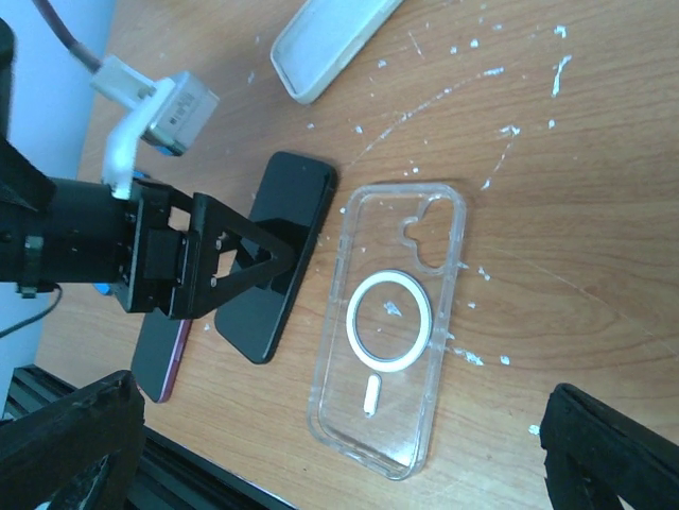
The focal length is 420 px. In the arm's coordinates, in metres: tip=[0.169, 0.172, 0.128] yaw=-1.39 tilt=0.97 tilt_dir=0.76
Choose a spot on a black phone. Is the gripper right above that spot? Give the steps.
Black phone: pixel (298, 186)
Going straight down, the gripper lands at: (515, 383)
Error right in the image: about -0.129 m
Error up in the image: about 0.130 m
Image right, in the arm's axes = (cos(yaw), sin(yaw)) = (cos(-1.39), sin(-1.39)) = (0.180, -0.984)
Image up, in the arm's axes = (-sin(yaw), cos(yaw)) = (0.984, 0.180)
Move = error right * image right + error up * image up = -0.129 * (0.180, -0.984) + 0.130 * (0.984, 0.180) = (0.105, 0.150) m
Goal = tip + move = (0.169, 0.172) + (0.105, 0.150) = (0.274, 0.322) m
Distance to move = sqrt(0.105^2 + 0.150^2) = 0.183 m
Lined up (within 0.02 m)? 0.183 >= 0.02, so no
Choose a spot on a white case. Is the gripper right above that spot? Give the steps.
White case: pixel (329, 31)
Going straight down, the gripper lands at: (515, 383)
Error right in the image: about -0.104 m
Error up in the image: about 0.251 m
Image right, in the arm's axes = (cos(yaw), sin(yaw)) = (cos(-1.39), sin(-1.39)) = (0.180, -0.984)
Image up, in the arm's axes = (-sin(yaw), cos(yaw)) = (0.984, 0.180)
Move = error right * image right + error up * image up = -0.104 * (0.180, -0.984) + 0.251 * (0.984, 0.180) = (0.228, 0.148) m
Goal = tip + move = (0.169, 0.172) + (0.228, 0.148) = (0.397, 0.320) m
Distance to move = sqrt(0.228^2 + 0.148^2) = 0.272 m
Lined up (within 0.02 m)? 0.272 >= 0.02, so no
